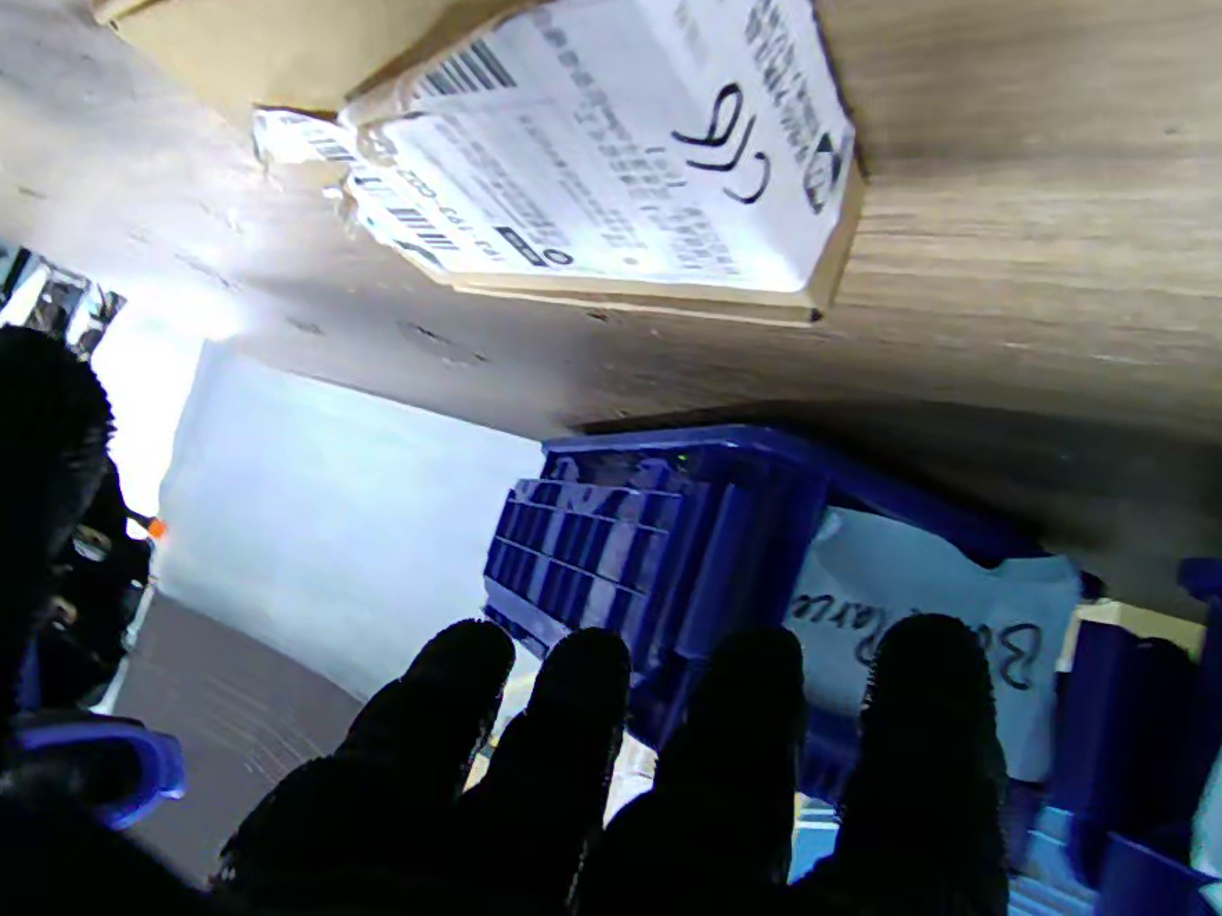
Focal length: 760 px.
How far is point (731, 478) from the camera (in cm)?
32.2
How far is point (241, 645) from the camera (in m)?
0.93
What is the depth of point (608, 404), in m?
0.43
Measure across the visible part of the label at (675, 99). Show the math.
Actual size ≈ 7.3 cm
Edges: (417, 83), (843, 111)
Size in the image = √((843 − 417)² + (111 − 83)²) = 427 px
